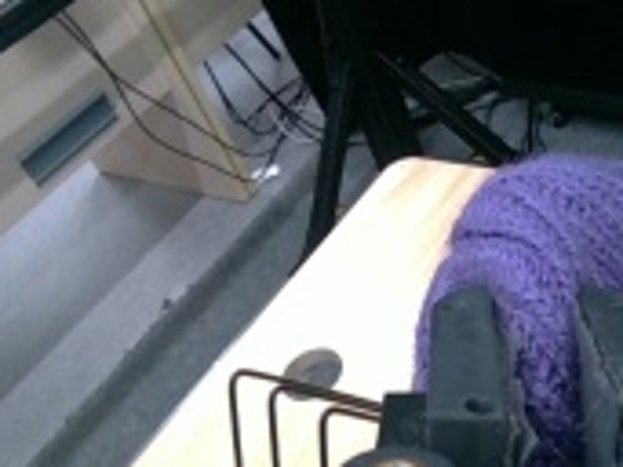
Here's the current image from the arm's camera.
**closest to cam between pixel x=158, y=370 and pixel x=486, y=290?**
pixel x=486, y=290

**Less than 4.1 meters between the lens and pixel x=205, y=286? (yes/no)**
yes

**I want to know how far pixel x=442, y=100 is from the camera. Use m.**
1.60

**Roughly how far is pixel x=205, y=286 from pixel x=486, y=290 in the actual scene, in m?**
1.61

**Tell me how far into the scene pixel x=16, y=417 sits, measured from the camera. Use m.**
1.61

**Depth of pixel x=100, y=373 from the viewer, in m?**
1.62

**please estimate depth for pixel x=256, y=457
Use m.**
0.56

